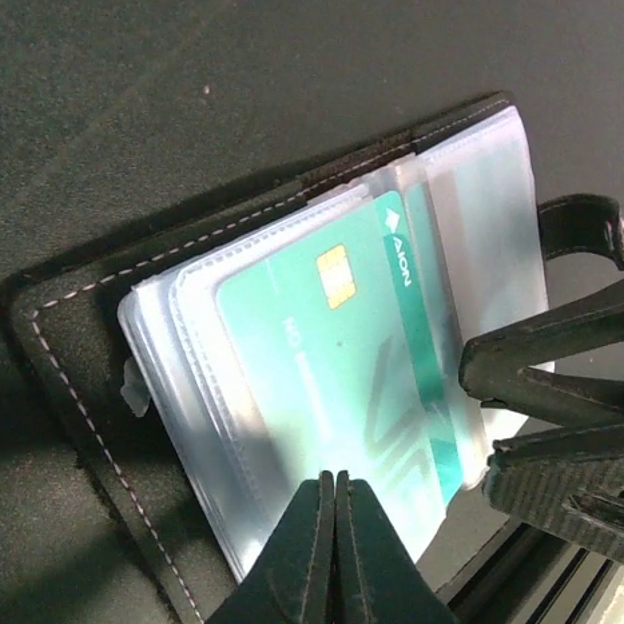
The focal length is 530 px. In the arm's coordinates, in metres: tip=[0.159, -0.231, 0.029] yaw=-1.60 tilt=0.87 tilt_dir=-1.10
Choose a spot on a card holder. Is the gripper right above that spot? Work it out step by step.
Card holder: pixel (58, 306)
Going straight down, the gripper lands at: (294, 489)
Gap right in the image ~ -0.039 m
Gap up in the image ~ 0.037 m
Image right, in the arm's axes = (cos(yaw), sin(yaw)) = (cos(-1.60), sin(-1.60)) = (-0.029, -1.000)
Image up, in the arm's axes = (-sin(yaw), cos(yaw)) = (1.000, -0.029)
Move = gap right * image right + gap up * image up = -0.039 * (-0.029, -1.000) + 0.037 * (1.000, -0.029) = (0.038, 0.038) m
Target = tip + move = (0.159, -0.231) + (0.038, 0.038) = (0.197, -0.193) m
Length of the move = sqrt(0.038**2 + 0.038**2) = 0.054 m
Lined up (within 0.02 m)? 0.054 >= 0.02, so no
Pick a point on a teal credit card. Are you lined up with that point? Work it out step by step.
Teal credit card: pixel (325, 320)
Going straight down, the gripper lands at: (294, 489)
Gap right in the image ~ 0.006 m
Gap up in the image ~ 0.033 m
Image right, in the arm's axes = (cos(yaw), sin(yaw)) = (cos(-1.60), sin(-1.60)) = (-0.029, -1.000)
Image up, in the arm's axes = (-sin(yaw), cos(yaw)) = (1.000, -0.029)
Move = gap right * image right + gap up * image up = 0.006 * (-0.029, -1.000) + 0.033 * (1.000, -0.029) = (0.033, -0.007) m
Target = tip + move = (0.159, -0.231) + (0.033, -0.007) = (0.192, -0.238) m
Length of the move = sqrt(0.033**2 + (-0.007)**2) = 0.034 m
Lined up (within 0.02 m)? 0.034 >= 0.02, so no
